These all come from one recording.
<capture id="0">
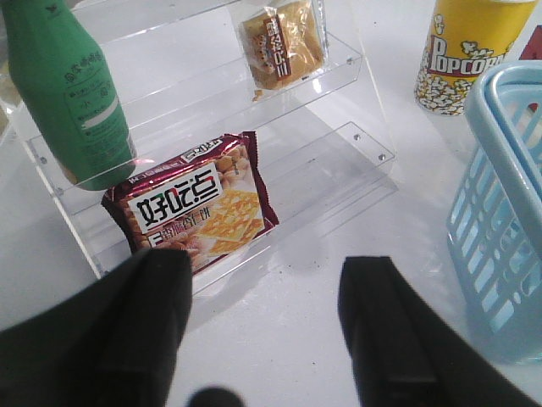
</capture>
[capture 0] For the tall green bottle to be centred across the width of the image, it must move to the right.
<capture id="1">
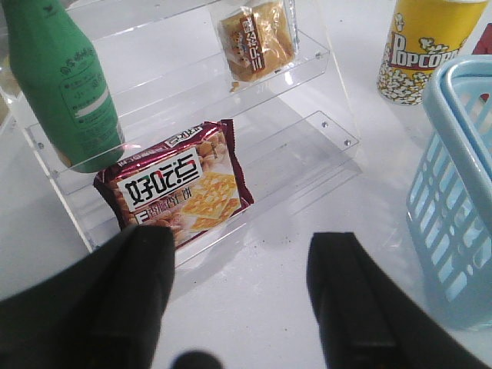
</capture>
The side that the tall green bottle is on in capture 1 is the left.
